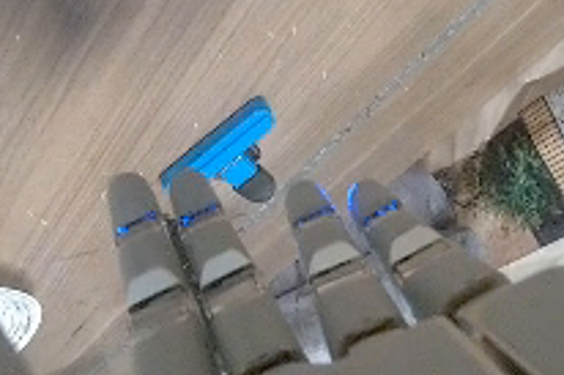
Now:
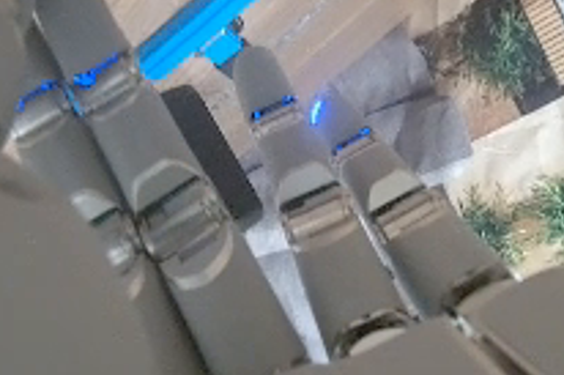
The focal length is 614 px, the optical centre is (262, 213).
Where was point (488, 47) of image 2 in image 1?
[504, 182]
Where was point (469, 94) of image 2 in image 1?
[488, 225]
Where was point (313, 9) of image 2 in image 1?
[329, 143]
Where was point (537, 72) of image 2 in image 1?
[553, 205]
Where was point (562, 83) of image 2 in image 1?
out of view
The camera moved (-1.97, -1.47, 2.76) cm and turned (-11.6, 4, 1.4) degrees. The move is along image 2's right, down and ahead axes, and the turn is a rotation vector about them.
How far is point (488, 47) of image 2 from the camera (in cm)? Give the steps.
Same point in image 1: (504, 182)
Lens distortion: small, but non-square pixels can throw off triangulation
Estimated depth ≈ 63.3 cm
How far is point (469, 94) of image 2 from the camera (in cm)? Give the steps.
Same point in image 1: (488, 225)
Lens distortion: small, but non-square pixels can throw off triangulation
Estimated depth ≈ 65.4 cm
